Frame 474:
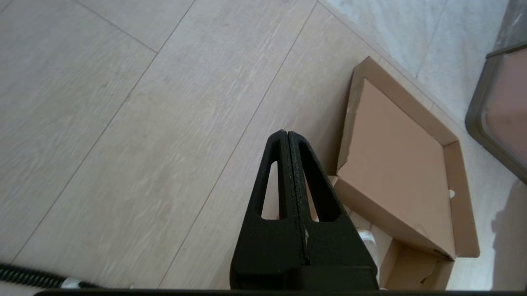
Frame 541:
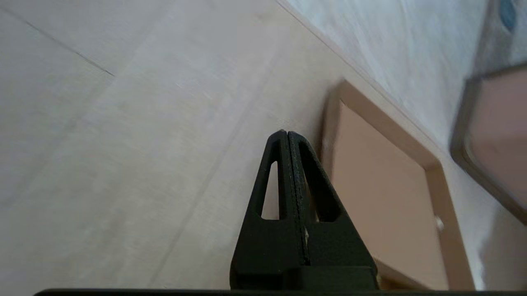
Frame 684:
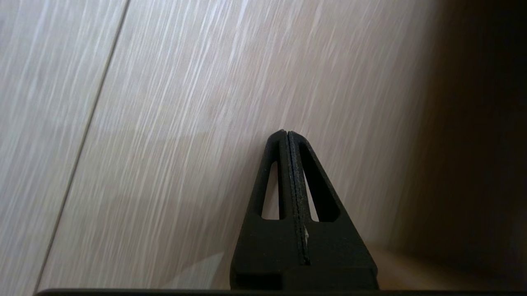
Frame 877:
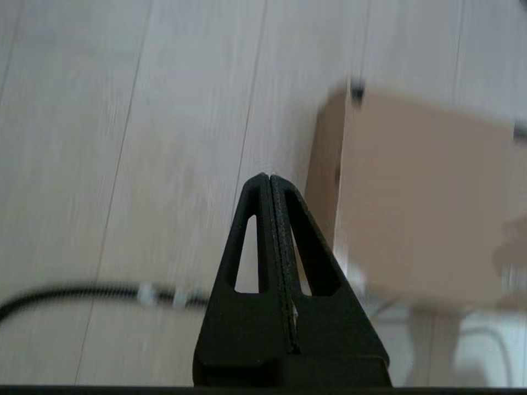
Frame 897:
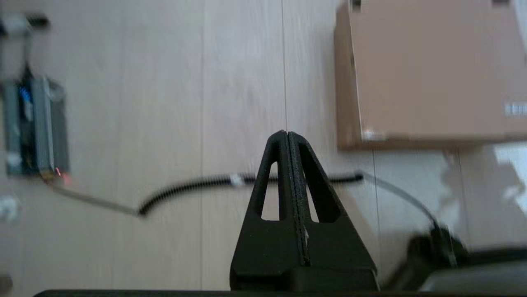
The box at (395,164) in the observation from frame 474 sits 0.464 meters from the camera.
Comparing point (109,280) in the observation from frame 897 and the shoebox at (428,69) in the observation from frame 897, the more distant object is point (109,280) in the observation from frame 897.
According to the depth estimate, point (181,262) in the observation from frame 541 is 0.339 meters from the camera.
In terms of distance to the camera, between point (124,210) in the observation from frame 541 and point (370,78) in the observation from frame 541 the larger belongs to point (370,78) in the observation from frame 541.
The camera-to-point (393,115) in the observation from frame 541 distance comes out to 0.532 meters.
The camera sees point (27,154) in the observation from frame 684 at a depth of 0.116 meters.
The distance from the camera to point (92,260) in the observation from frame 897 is 0.639 meters.
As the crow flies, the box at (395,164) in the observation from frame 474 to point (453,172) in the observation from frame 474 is 0.191 meters.
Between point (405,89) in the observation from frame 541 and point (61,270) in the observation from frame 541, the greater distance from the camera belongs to point (405,89) in the observation from frame 541.
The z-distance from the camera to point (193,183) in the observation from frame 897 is 0.656 meters.
